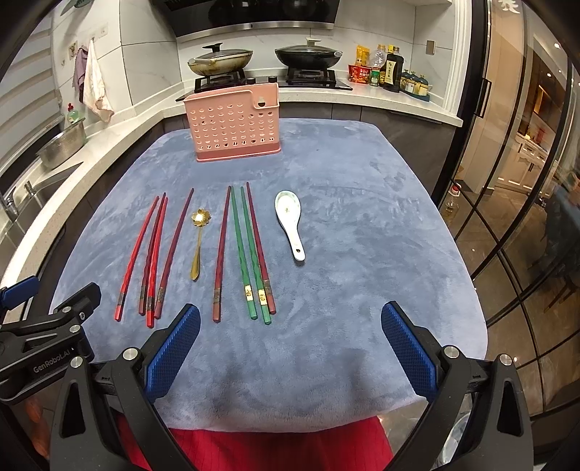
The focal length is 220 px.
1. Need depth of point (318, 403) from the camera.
In camera coordinates, point (318, 403) has a depth of 16.6 cm.
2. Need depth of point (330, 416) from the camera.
In camera coordinates, point (330, 416) has a depth of 15.7 cm.
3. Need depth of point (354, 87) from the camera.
In camera coordinates, point (354, 87) has a depth of 82.9 cm.
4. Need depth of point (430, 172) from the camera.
In camera coordinates, point (430, 172) has a depth of 95.5 cm.
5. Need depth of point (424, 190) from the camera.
In camera coordinates, point (424, 190) has a depth of 37.4 cm.
